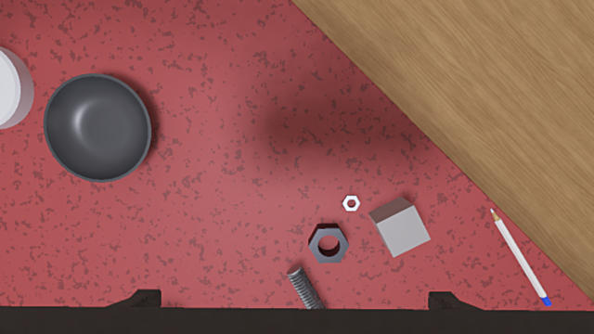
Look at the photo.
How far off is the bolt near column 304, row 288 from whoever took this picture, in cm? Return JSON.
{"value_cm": 34.6}
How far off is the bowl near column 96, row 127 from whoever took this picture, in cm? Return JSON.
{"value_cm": 34.7}
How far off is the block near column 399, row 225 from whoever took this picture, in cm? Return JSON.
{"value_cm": 31.7}
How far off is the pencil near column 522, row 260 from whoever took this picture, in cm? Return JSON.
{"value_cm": 35.5}
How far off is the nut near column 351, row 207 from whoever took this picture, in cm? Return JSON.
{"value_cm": 35.2}
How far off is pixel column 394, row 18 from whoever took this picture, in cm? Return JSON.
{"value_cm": 112.7}
